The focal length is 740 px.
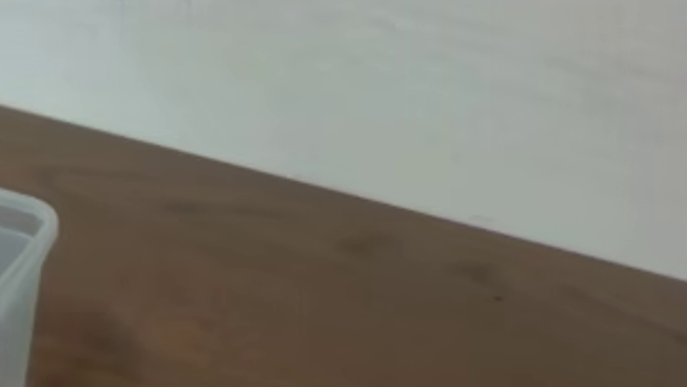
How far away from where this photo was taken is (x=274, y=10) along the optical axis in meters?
0.558

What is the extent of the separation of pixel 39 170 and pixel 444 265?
1.013ft

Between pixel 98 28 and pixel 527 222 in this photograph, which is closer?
pixel 98 28

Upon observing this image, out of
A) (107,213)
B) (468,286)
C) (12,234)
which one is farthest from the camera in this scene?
(468,286)

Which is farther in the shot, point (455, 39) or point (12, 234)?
point (455, 39)

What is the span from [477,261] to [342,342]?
178 millimetres

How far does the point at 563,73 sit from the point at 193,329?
0.336m

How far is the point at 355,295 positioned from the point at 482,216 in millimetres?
174

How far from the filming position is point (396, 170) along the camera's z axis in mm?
603

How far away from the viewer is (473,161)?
1.965ft

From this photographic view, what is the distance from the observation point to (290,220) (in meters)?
0.556

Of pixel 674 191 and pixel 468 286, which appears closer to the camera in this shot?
pixel 468 286

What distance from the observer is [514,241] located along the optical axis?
62.6cm

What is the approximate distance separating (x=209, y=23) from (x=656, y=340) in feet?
1.300

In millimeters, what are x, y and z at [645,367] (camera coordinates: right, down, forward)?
(195, 115, 499)

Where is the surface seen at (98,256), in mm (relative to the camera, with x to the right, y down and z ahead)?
(-154, 39, 444)

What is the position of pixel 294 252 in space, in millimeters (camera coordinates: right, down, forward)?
(-35, 42, 515)

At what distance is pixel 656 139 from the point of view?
1.934ft

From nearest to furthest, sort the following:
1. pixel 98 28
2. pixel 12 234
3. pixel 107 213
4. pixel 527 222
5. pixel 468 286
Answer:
pixel 12 234 < pixel 107 213 < pixel 468 286 < pixel 98 28 < pixel 527 222

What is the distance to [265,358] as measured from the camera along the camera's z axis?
40.0 cm

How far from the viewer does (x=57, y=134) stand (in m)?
0.589

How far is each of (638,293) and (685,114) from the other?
5.40 inches

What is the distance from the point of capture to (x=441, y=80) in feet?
1.881
